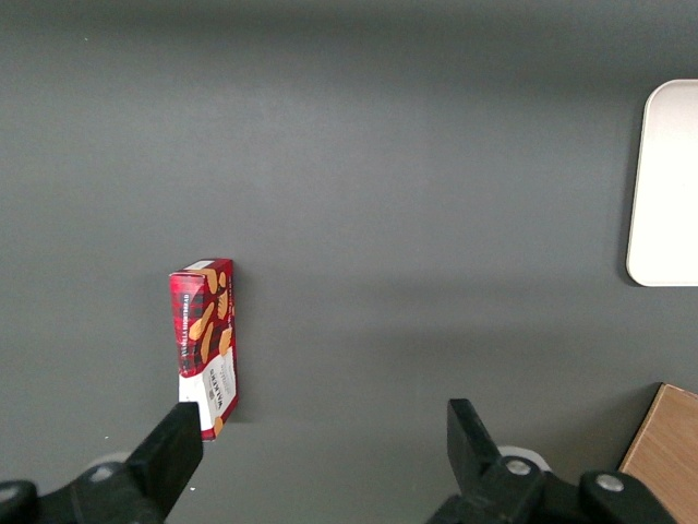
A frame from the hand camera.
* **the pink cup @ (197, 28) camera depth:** not in view
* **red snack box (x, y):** (206, 344)
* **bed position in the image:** no bed in view
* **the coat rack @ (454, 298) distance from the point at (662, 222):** not visible
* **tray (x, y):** (663, 186)
